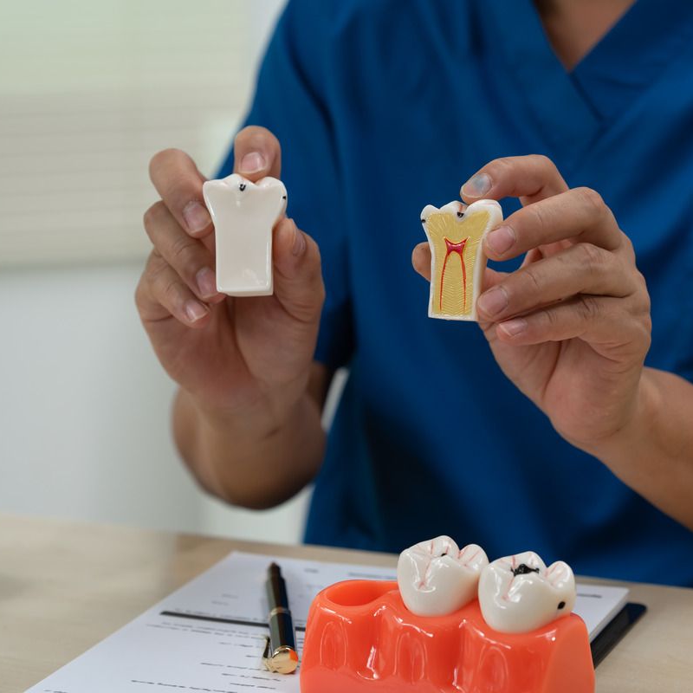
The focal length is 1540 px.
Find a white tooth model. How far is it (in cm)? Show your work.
Location: (244, 232)
Edge pixels: (243, 295), (244, 178)
Size in the image = √((244 - 243)² + (295 - 178)²) = 117 px
True size ≈ 4.6 cm
Distance from the camera = focal length × true size / size in the image = 1540 × 4.6 / 117 = 60.5 cm
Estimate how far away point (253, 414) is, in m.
0.750
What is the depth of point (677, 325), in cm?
77.4
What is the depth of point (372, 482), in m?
0.854
